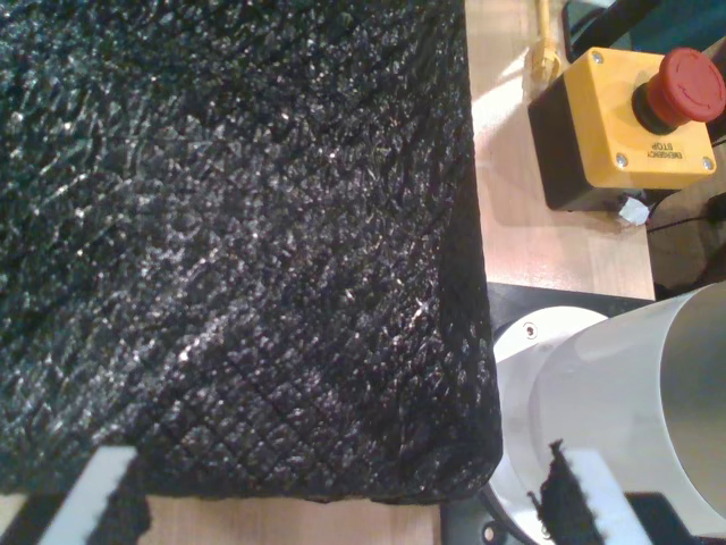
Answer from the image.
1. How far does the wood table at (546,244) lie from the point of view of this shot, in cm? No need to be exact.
Around 38 cm
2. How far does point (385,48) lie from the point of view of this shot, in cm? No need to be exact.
Around 27 cm
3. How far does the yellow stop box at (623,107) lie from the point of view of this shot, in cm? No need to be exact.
Around 34 cm
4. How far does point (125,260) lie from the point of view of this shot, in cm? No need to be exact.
Around 21 cm
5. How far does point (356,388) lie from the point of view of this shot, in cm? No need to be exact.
Around 22 cm
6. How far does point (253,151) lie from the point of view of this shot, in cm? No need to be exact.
Around 24 cm
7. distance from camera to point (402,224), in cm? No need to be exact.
Around 25 cm
